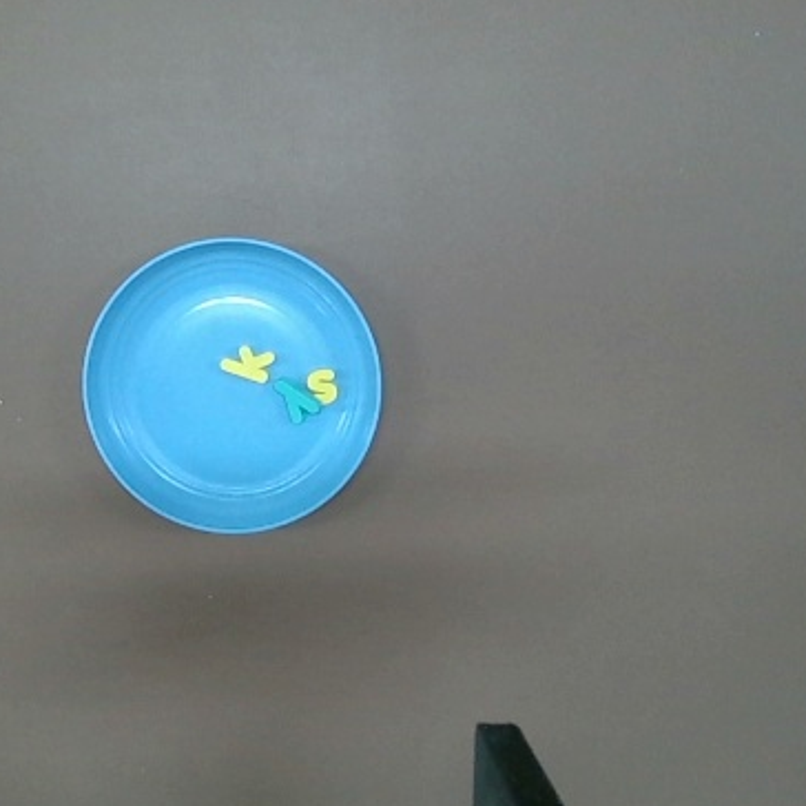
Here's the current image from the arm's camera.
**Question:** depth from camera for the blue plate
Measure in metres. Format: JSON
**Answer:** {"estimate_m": 0.587}

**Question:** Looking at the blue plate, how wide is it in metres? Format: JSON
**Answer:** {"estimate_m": 0.198}

